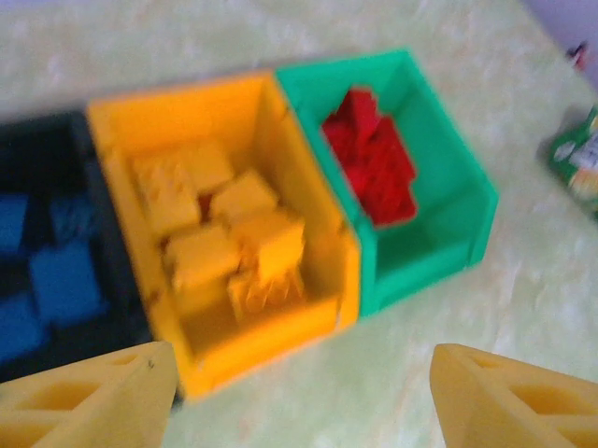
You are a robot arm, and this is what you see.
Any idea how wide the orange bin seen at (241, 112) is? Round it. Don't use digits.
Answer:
Twelve centimetres.
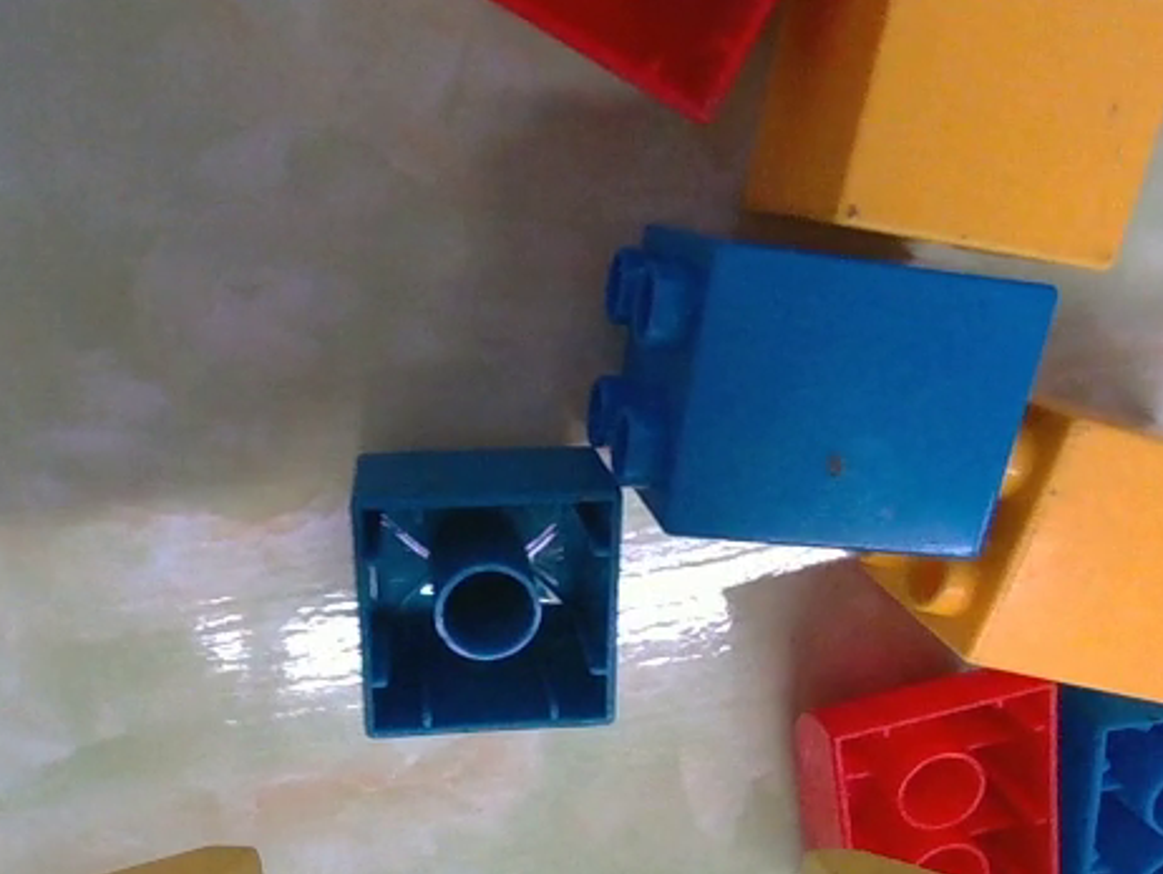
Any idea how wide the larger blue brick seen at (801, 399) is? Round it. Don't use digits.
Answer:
Three centimetres.
